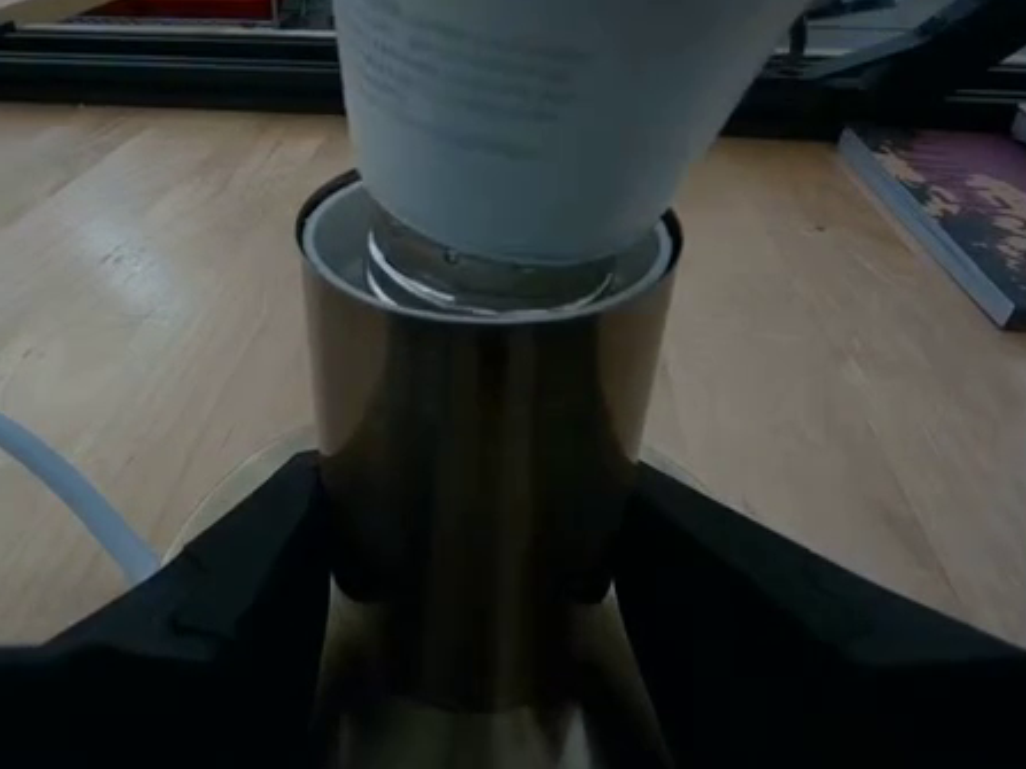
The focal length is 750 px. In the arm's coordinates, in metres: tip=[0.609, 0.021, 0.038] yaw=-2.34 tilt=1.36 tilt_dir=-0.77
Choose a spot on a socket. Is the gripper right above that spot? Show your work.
Socket: pixel (485, 460)
Going straight down, the gripper lands at: (462, 632)
Error right in the picture ≈ -0.002 m
Error up in the picture ≈ -0.024 m, ignoring height (the point only appears above the landing spot because of the viewpoint)
Picture right, in the arm's axes = (cos(yaw), sin(yaw)) = (cos(-2.34), sin(-2.34)) = (-0.696, -0.718)
Picture up, in the arm's axes = (-sin(yaw), cos(yaw)) = (0.718, -0.696)
Move = error right × picture right + error up × picture up = -0.002 × (-0.696, -0.718) + (-0.024) × (0.718, -0.696) = (-0.016, 0.018) m
Goal = tip + move = (0.609, 0.021) + (-0.016, 0.018) = (0.593, 0.039) m
Length of the move = √((-0.016)² + 0.018²) = 0.024 m
Lined up (within 0.02 m)? 0.024 ≥ 0.02, so no
